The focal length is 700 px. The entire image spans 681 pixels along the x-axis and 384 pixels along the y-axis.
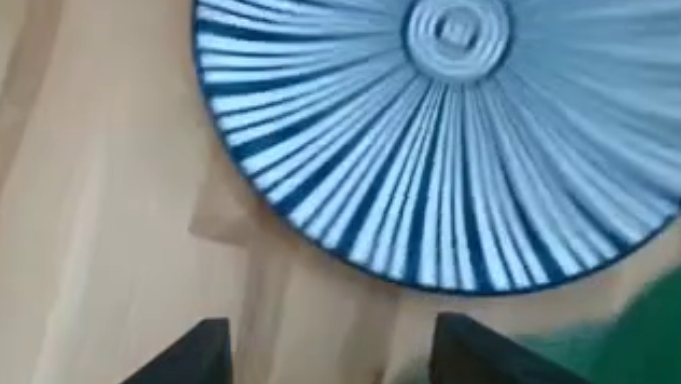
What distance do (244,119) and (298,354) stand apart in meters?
0.10

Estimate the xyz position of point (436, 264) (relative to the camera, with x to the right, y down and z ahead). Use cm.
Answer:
(3.7, 2.9, 27.9)

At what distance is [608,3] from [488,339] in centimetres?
26.7

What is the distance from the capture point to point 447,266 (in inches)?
10.99

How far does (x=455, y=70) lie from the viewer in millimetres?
306

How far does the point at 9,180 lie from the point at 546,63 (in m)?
0.23

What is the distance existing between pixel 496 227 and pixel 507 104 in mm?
54

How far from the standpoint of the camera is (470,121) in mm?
300

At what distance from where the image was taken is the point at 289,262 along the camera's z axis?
0.28 meters

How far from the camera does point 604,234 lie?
292 millimetres

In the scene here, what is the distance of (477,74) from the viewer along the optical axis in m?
0.31

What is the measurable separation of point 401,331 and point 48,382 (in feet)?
0.46

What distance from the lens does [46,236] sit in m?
0.27

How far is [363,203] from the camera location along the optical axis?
282 millimetres

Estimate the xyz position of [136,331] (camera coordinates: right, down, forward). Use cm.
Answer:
(-8.0, 5.4, 26.4)

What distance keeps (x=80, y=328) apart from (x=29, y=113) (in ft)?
0.30

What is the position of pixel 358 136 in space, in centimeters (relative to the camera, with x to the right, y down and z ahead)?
(0.7, -2.2, 29.0)

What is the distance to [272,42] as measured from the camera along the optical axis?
29.4 centimetres
